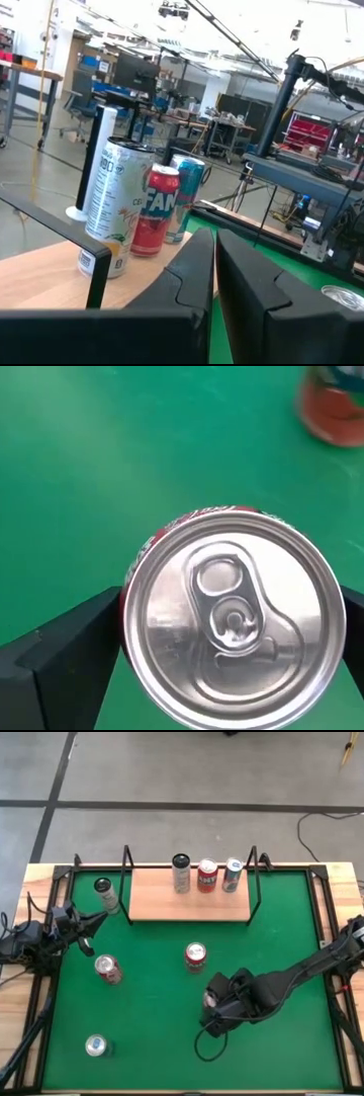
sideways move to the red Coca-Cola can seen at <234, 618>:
0.2 cm to the left.
